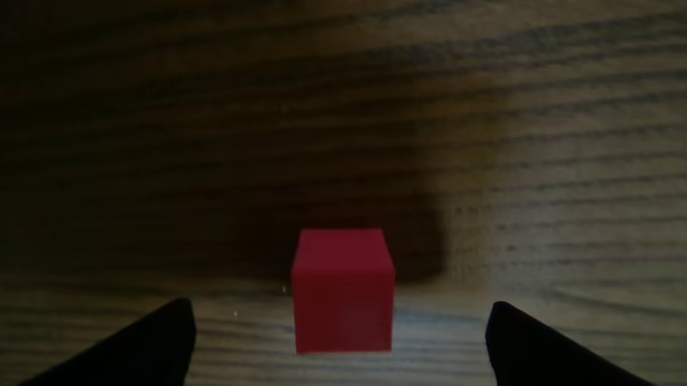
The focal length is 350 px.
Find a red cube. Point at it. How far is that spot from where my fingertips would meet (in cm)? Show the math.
Where the fingertips would meet: pixel (337, 321), depth: about 9.7 cm
Red cube: pixel (341, 272), depth: about 8.5 cm
Ahead = object depth - fingertip depth = 8.5 - 9.7 = -1.2 cm
Right of the fingertips: about 0.1 cm
Down from the fingertips: about -1.6 cm
Distance = sqrt(ahead^2 + right^2 + down^2) = sqrt((-1.2)^2 + 0.1^2 + (-1.6)^2) = 2.0 cm
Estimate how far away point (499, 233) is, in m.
0.118
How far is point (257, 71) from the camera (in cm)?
10.1
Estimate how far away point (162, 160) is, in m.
0.107
